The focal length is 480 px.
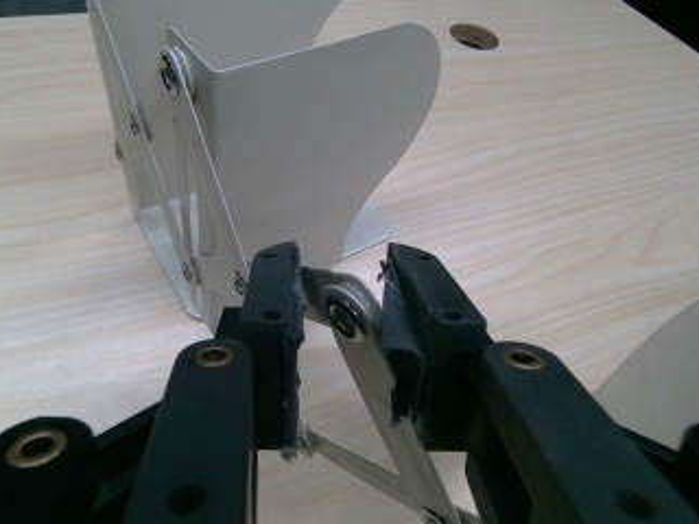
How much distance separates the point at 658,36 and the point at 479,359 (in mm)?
633

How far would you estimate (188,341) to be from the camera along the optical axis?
0.231 metres

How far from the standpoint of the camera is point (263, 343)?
0.253 ft

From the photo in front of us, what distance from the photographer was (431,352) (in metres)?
0.078

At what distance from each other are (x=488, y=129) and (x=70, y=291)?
0.320 metres

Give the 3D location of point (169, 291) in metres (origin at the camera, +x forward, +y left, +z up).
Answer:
(0.245, 0.096, -0.016)

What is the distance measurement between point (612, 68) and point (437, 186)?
28.5 cm

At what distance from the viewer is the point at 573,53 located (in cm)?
49.5

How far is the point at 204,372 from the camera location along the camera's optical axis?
6.6 cm

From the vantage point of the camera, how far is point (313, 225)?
8.44 inches

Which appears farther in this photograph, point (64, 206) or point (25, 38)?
point (25, 38)

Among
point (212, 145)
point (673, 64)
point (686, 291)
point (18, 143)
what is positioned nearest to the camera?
point (212, 145)

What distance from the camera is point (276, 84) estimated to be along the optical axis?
13.3 centimetres

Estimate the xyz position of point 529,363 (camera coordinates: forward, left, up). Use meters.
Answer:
(0.075, -0.027, -0.015)

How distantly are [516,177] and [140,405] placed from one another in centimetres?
29.1

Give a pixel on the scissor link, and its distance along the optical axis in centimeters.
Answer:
[344,313], 9.5 centimeters

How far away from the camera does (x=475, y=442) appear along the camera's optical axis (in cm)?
7.8

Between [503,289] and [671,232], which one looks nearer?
[503,289]
